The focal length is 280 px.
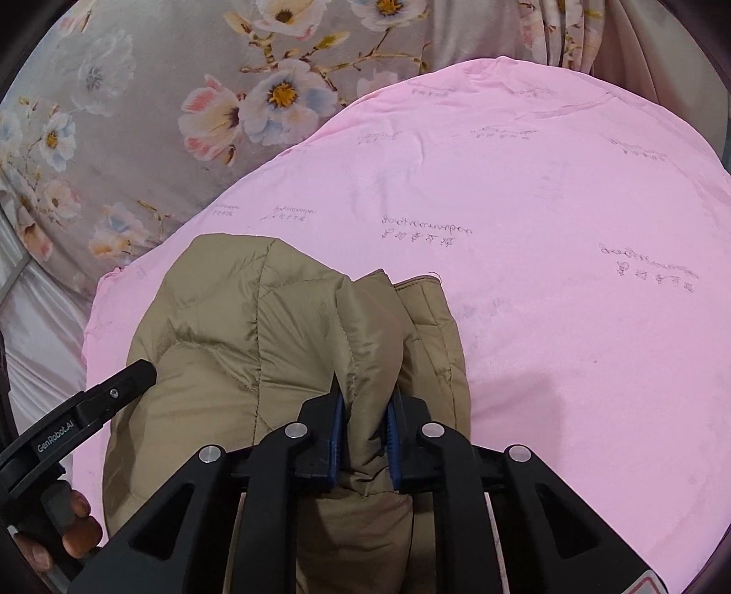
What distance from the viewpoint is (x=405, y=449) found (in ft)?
0.236

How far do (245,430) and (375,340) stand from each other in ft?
0.250

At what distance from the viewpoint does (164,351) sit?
0.147m

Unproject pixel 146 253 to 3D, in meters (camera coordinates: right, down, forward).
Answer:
(-0.685, -0.164, 0.675)

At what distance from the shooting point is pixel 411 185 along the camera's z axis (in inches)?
12.59

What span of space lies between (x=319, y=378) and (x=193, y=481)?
0.077m

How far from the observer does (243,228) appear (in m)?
0.466

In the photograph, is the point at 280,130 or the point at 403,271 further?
the point at 280,130

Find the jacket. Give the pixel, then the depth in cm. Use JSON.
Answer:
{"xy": [256, 329], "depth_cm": 13.7}

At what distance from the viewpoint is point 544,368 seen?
15.0 cm

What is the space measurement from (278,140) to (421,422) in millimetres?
696

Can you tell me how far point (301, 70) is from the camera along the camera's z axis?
43.2cm

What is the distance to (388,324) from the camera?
116 mm

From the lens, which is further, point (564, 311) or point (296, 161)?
point (296, 161)

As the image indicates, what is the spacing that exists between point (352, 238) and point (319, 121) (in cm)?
45.0

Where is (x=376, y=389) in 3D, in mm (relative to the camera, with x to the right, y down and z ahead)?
(3, 29, 95)

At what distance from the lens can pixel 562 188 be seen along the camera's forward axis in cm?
22.4

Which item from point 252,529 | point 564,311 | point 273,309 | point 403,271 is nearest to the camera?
point 252,529
